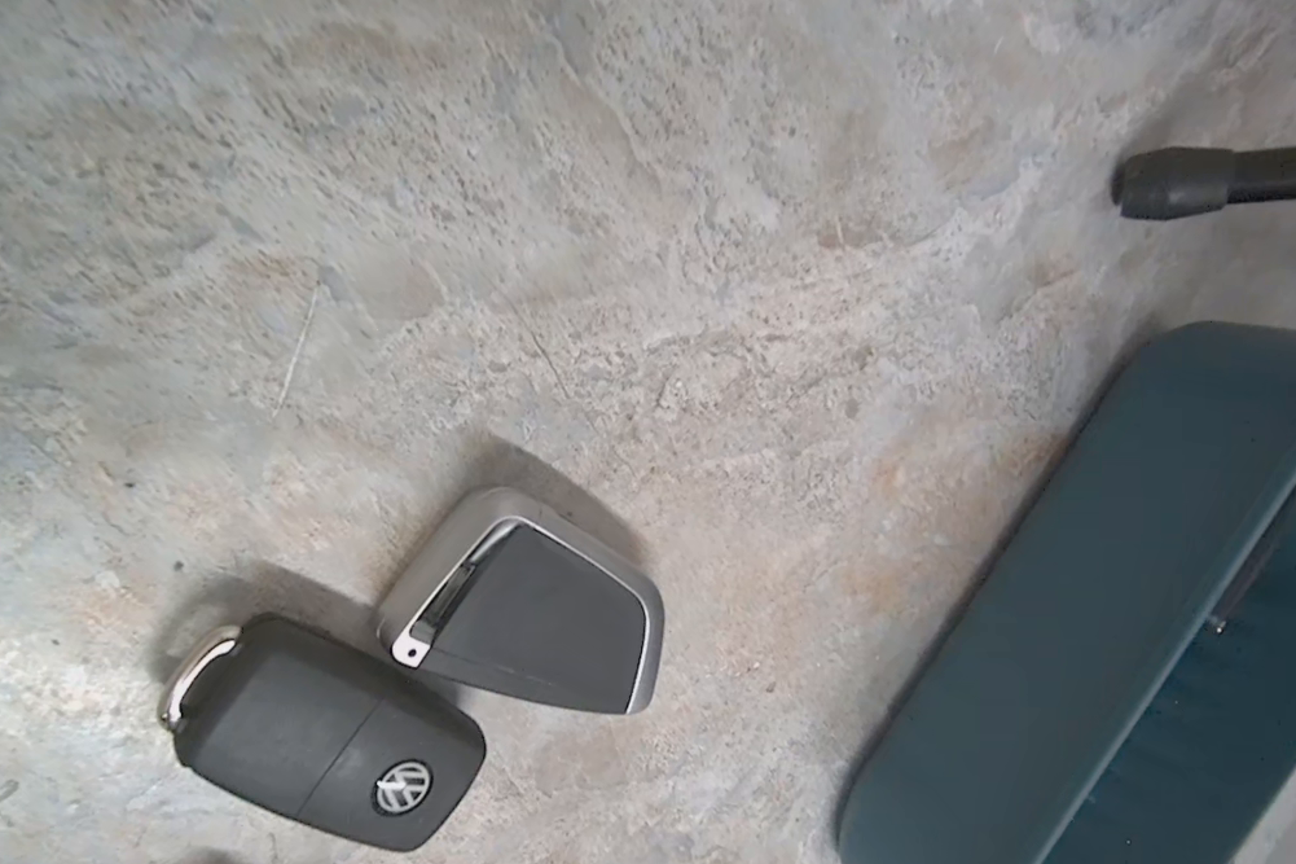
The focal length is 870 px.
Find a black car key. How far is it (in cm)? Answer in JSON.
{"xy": [312, 727], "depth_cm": 16.7}
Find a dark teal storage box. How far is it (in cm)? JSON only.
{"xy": [1193, 592], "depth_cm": 23.5}
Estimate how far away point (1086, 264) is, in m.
0.262
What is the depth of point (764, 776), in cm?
27.5
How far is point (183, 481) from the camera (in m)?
0.154
